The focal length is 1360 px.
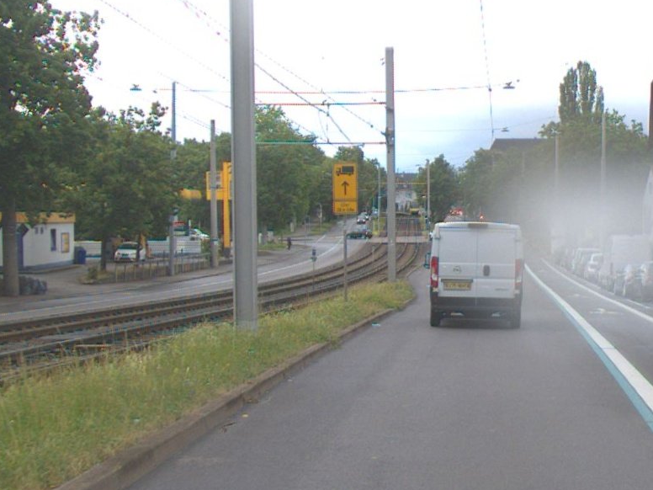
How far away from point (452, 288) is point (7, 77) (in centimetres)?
3106

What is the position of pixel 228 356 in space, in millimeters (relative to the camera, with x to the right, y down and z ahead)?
(-1169, 1289, 16770)

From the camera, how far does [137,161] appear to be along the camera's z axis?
76848 millimetres

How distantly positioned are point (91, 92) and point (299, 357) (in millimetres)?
40243

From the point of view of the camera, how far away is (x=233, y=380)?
1489 cm

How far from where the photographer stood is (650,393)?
15.2m

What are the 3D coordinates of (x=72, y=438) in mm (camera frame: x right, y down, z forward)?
(-1778, 1304, 9927)

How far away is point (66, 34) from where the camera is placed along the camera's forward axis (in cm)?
6260

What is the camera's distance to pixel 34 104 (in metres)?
56.3

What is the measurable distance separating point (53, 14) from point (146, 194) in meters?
24.9

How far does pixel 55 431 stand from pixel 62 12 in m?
53.1

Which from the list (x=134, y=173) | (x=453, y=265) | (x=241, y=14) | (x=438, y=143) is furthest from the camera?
(x=134, y=173)

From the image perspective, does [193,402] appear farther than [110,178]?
No

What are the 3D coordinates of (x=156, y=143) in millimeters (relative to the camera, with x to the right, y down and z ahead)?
(-9326, -5359, 77342)

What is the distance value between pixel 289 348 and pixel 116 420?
26.9 ft

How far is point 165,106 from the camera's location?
78886mm

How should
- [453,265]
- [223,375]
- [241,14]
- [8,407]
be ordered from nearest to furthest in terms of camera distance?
[8,407] → [223,375] → [241,14] → [453,265]

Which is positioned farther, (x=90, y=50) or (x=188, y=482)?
(x=90, y=50)

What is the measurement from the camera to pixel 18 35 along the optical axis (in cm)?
5692

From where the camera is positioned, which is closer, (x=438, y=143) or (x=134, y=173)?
(x=438, y=143)

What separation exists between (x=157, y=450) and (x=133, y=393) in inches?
90.3

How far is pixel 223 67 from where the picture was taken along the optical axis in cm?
1990

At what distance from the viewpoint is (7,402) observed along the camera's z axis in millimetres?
11718
